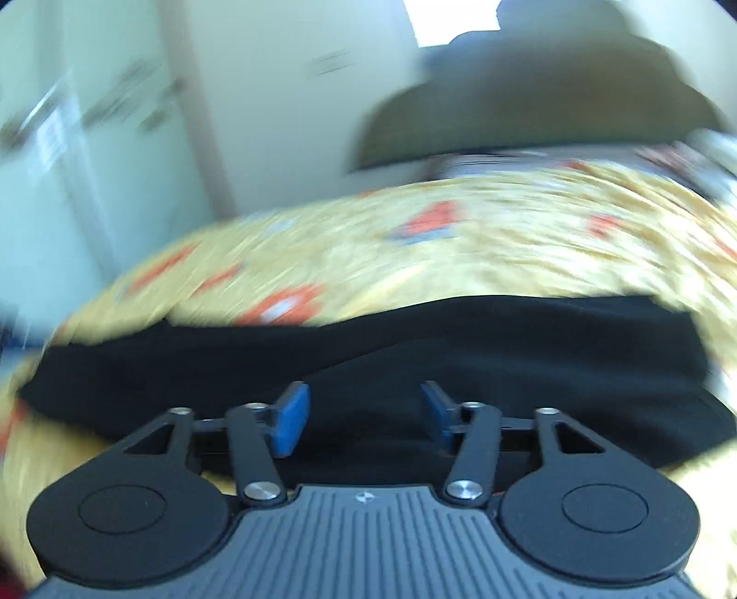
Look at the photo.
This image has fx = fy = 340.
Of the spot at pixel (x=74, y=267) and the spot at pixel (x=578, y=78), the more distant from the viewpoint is the spot at pixel (x=578, y=78).
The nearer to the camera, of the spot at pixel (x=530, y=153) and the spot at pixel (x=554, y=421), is the spot at pixel (x=554, y=421).
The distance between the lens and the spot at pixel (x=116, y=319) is 19.5 inches.
